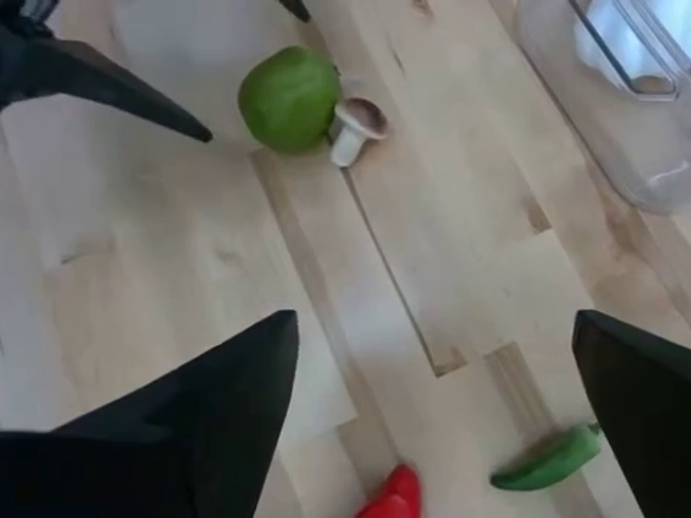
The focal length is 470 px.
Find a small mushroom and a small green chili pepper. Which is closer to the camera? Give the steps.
Small mushroom: pixel (363, 120), depth ≈ 23.8 cm
Small green chili pepper: pixel (567, 455), depth ≈ 21.1 cm
Comparison: 21.1 < 23.8
Answer: small green chili pepper
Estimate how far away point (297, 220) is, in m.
0.253
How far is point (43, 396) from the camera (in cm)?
24.5
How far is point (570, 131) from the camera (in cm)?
25.2
